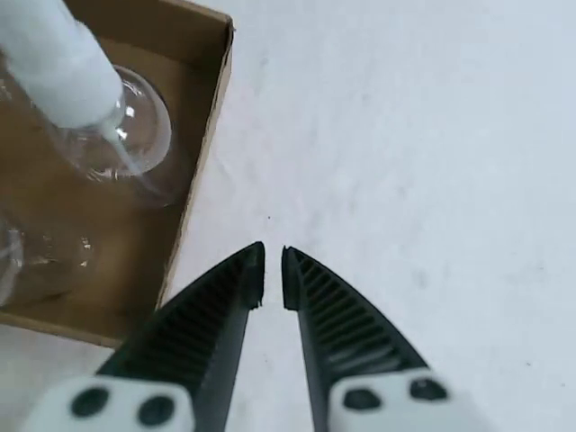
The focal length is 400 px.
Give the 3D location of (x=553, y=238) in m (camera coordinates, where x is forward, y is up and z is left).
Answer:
(0.261, -0.014, -0.165)

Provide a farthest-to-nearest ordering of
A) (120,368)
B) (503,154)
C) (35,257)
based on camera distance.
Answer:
(503,154)
(35,257)
(120,368)

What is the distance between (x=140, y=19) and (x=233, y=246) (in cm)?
12.8

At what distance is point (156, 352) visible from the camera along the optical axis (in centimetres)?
8.9

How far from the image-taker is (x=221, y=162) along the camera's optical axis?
0.236 meters

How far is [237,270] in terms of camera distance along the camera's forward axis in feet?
0.404

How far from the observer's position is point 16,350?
207mm

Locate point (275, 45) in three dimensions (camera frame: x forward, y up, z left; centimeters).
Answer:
(25.2, 10.6, 1.3)

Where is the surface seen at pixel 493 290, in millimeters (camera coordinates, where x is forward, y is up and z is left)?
(250, -45, -121)

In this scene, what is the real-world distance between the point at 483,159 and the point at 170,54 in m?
0.203

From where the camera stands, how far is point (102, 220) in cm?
22.3

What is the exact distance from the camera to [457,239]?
0.251 meters

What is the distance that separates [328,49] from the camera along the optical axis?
10.12 inches

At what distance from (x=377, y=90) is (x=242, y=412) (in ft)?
0.680

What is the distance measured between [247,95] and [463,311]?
18.4 centimetres

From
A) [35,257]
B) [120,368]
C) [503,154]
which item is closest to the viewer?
[120,368]

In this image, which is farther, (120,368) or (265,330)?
(265,330)

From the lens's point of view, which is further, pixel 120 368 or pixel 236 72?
pixel 236 72

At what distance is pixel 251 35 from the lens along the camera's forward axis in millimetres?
250

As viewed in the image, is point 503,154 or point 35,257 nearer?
point 35,257

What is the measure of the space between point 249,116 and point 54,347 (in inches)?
6.44

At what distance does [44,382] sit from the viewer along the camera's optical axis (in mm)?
207

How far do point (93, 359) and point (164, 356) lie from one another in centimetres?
15.4
